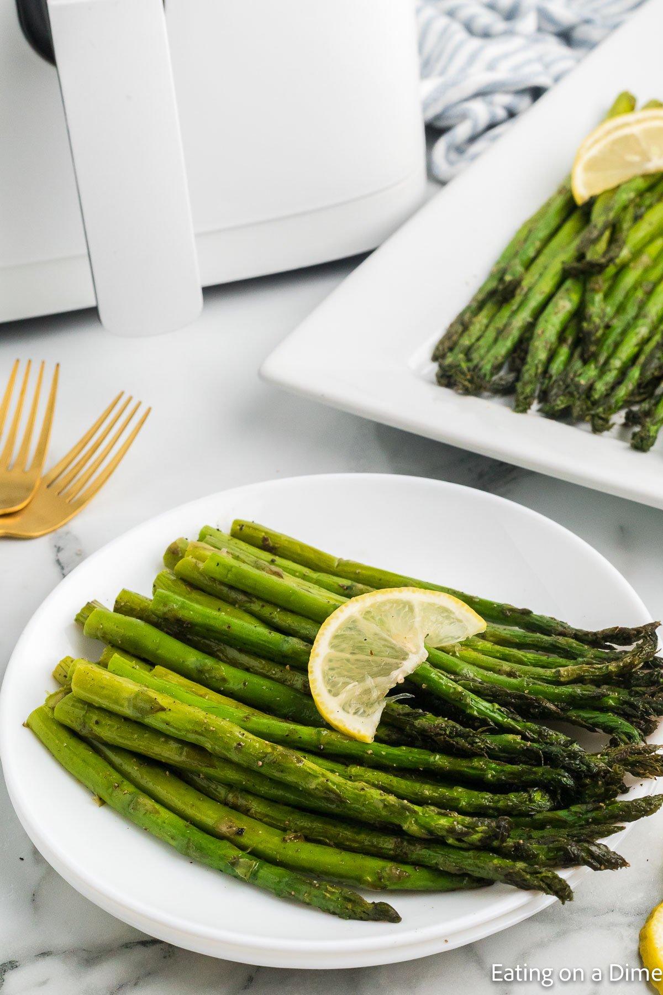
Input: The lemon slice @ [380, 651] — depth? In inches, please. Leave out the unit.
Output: 16.6
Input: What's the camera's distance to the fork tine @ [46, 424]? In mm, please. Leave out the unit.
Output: 553
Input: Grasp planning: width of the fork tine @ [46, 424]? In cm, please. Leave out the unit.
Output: 0.3
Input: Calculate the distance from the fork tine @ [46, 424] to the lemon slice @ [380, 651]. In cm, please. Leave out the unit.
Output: 19.4
